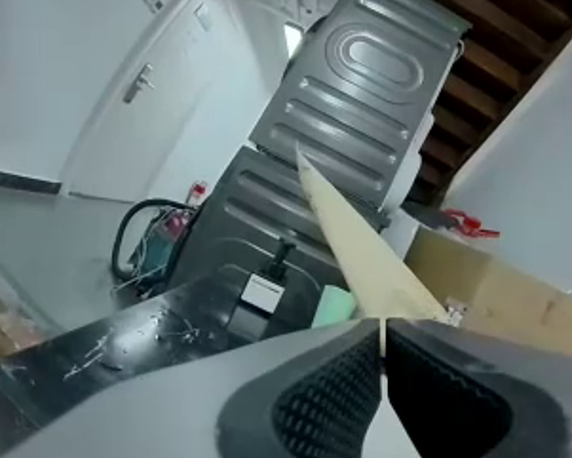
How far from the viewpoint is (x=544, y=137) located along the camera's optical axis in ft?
3.692

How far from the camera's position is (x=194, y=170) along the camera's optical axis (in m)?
3.489

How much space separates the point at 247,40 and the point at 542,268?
134.93 inches

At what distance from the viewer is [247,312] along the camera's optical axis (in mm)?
518

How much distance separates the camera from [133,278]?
1488 millimetres

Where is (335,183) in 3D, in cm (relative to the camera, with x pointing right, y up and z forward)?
(14.5, 13.6, 85.1)

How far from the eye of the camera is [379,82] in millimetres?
809

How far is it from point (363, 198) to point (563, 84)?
157.4 cm

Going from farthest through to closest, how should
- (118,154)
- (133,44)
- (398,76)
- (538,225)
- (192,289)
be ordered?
(118,154), (133,44), (538,225), (398,76), (192,289)

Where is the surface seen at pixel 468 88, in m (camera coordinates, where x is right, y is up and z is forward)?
(1.189, 0.948, 1.501)

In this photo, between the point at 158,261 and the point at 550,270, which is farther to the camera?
the point at 158,261

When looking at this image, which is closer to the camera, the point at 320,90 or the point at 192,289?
the point at 192,289

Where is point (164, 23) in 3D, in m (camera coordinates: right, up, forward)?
(-0.994, 1.434, 1.837)

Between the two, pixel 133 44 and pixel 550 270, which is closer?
pixel 550 270

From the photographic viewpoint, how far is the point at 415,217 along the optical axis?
1437mm

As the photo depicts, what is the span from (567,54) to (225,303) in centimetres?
224.5

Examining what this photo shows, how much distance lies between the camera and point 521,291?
1.752 ft

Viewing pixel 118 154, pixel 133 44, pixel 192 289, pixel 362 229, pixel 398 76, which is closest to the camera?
pixel 362 229

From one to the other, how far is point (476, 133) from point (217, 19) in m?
2.472

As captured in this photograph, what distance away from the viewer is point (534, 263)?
955 mm

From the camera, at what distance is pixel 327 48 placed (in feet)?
2.714

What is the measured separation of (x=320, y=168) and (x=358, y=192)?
138 mm

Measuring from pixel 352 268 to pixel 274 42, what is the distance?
359.4cm
